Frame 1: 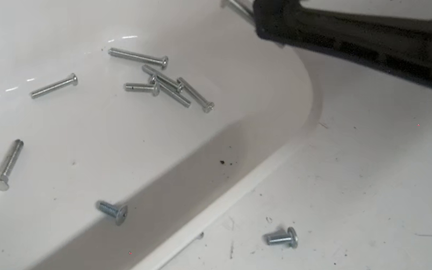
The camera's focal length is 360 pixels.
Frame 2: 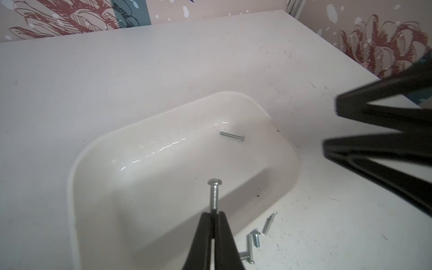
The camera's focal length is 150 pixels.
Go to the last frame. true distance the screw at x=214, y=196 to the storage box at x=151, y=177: 16.7 cm
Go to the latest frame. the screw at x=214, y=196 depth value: 8.5 cm
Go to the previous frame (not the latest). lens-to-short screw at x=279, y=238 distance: 22.8 cm
